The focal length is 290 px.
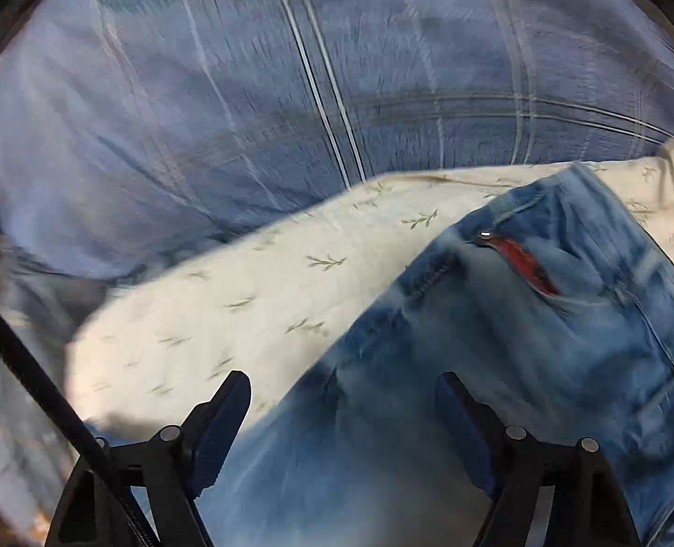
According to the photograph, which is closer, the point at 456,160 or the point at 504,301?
the point at 504,301

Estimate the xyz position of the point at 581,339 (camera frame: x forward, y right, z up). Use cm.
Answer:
(12.1, 14.6, -3.6)

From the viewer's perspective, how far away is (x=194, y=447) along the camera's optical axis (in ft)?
0.21

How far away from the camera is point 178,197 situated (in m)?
0.21

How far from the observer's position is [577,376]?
0.359 feet

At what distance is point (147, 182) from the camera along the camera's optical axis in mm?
203

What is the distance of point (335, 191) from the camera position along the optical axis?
0.706ft

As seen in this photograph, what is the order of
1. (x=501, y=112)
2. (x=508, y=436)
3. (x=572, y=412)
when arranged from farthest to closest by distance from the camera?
(x=501, y=112) > (x=572, y=412) > (x=508, y=436)

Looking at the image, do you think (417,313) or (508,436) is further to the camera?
(417,313)

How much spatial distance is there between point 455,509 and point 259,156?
25.4cm

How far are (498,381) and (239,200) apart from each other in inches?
8.66

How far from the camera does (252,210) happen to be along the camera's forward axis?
0.22 meters

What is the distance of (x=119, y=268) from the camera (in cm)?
25.2

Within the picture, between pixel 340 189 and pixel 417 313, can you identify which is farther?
pixel 340 189

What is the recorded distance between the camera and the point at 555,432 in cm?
9.8

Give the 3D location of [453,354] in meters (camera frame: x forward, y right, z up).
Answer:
(0.137, 0.061, -0.042)

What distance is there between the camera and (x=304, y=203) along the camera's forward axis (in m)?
0.22

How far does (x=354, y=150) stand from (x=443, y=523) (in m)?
0.24

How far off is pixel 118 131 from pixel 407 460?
0.32 m

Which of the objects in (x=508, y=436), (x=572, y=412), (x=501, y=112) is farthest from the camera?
(x=501, y=112)

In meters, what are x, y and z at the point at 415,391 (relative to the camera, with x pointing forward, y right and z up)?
(0.131, 0.039, -0.059)

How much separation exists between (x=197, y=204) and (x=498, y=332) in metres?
0.24

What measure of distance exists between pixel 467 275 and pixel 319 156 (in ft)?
0.43
